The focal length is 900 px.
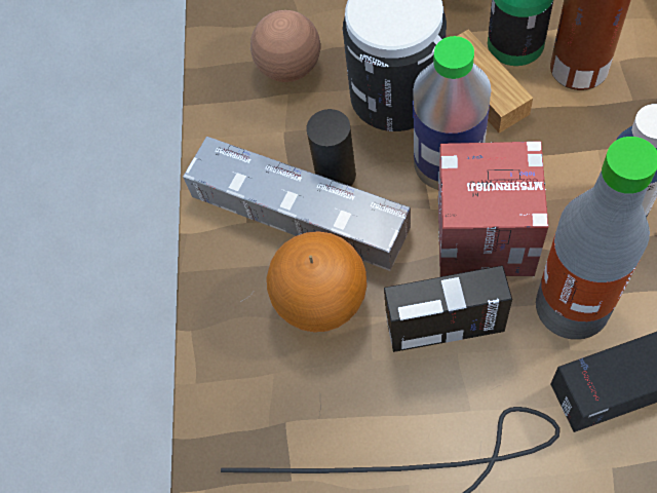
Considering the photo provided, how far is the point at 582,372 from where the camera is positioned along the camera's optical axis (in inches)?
26.59

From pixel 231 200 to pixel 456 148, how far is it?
205 millimetres

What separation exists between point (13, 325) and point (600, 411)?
1.352 metres

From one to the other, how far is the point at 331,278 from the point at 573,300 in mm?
181

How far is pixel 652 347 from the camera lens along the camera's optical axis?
67.9 cm

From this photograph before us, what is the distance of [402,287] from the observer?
2.265 ft

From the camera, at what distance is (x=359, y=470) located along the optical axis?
2.292 ft

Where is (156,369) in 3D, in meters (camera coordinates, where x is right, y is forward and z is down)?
(-0.323, 1.674, 0.230)

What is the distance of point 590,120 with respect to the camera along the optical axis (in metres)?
0.823

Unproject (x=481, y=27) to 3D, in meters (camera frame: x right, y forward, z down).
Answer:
(0.149, 0.880, -0.214)

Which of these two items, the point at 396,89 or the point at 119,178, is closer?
the point at 396,89

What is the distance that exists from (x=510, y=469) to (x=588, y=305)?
140 mm

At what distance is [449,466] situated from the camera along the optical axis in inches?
27.35

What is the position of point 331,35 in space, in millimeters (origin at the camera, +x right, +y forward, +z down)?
(2, 893, -210)

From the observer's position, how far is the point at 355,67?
30.28 inches

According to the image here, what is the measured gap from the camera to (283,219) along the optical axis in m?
0.776

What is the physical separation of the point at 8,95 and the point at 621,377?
1676 millimetres

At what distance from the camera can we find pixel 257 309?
2.525ft

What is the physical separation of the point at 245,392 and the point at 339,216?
0.547ft
